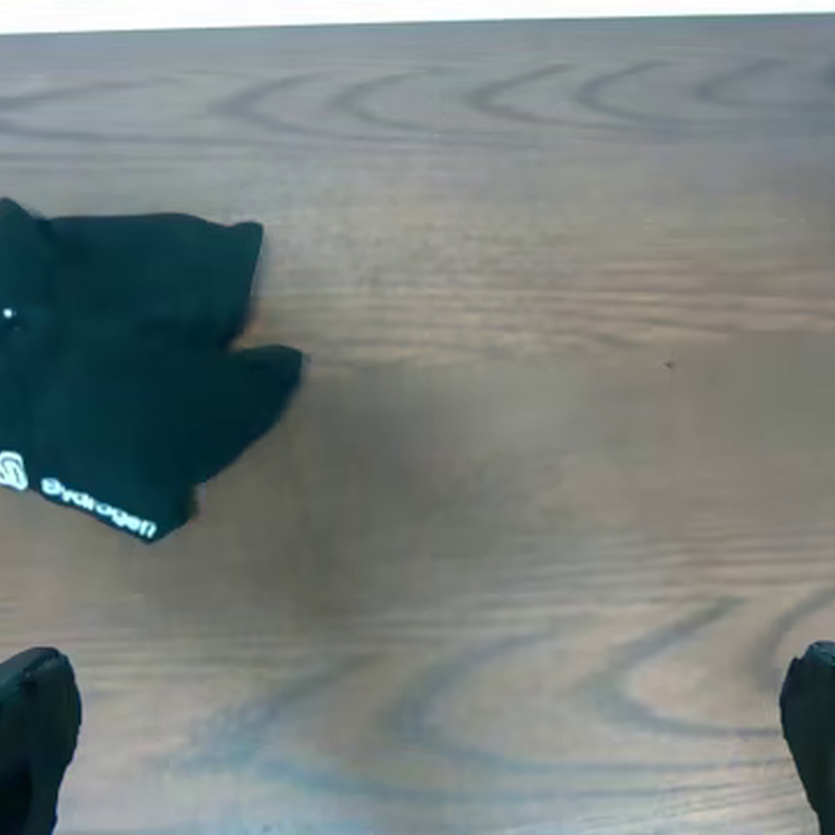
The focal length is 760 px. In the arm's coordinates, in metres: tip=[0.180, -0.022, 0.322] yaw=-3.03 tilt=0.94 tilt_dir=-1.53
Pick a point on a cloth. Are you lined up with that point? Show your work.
Cloth: pixel (54, 379)
Spot straight below the gripper: (369, 778)
Offset right in the image ~ -0.183 m
Offset up in the image ~ 0.193 m
Image right, in the arm's axes = (cos(yaw), sin(yaw)) = (cos(-3.03), sin(-3.03)) = (-0.994, -0.111)
Image up, in the arm's axes = (-sin(yaw), cos(yaw)) = (0.111, -0.994)
Move = offset right * image right + offset up * image up = -0.183 * (-0.994, -0.111) + 0.193 * (0.111, -0.994) = (0.203, -0.172) m
New position = tip + move = (0.180, -0.022) + (0.203, -0.172) = (0.383, -0.194) m
Distance to move = sqrt(0.203**2 + (-0.172)**2) = 0.266 m
Lined up (within 0.02 m)? 0.266 >= 0.02, so no
